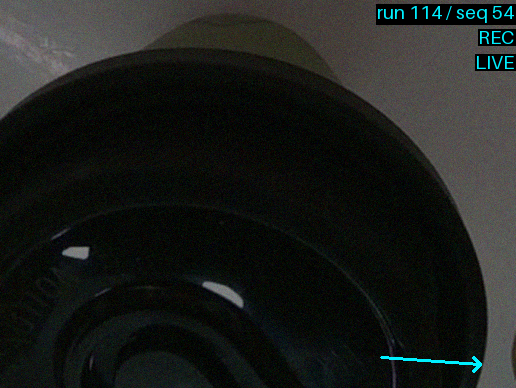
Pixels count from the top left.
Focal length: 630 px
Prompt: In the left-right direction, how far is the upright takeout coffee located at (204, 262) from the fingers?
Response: Left 0.3cm.

